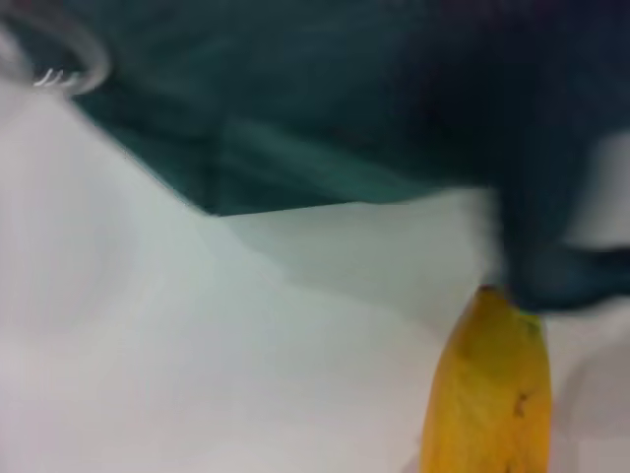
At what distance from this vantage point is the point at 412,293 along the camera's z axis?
0.212 meters

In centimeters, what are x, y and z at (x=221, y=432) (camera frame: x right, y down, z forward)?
(-3.5, 6.9, 21.3)

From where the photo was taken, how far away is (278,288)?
0.220 meters

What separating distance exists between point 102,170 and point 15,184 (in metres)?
0.036

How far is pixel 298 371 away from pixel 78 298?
0.291ft

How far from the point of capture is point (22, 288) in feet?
0.755

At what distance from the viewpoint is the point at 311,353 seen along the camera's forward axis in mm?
215

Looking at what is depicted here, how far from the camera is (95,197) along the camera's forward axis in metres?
0.229

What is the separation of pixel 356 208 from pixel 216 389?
0.083 m

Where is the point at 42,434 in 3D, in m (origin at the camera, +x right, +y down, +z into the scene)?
(-0.103, 0.072, 0.222)

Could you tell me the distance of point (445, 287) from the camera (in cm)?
21.1

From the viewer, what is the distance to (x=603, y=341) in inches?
8.09

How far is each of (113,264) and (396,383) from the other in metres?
0.114

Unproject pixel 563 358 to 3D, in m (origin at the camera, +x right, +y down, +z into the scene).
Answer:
(0.083, 0.041, 0.205)

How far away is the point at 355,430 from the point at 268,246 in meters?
0.072

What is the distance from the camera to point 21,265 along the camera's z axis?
231 mm

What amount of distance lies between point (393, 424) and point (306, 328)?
0.147ft

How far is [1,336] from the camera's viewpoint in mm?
230
